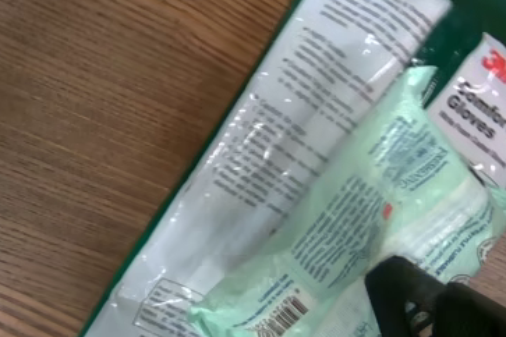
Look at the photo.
Is the pale green plastic packet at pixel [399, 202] on the left or right of the gripper as seen in the photo?
(a) right
(b) left
a
Please estimate how far the pale green plastic packet lies ahead of the gripper tips along its pointing axis.
(a) 6.6 centimetres
(b) 12.2 centimetres
a
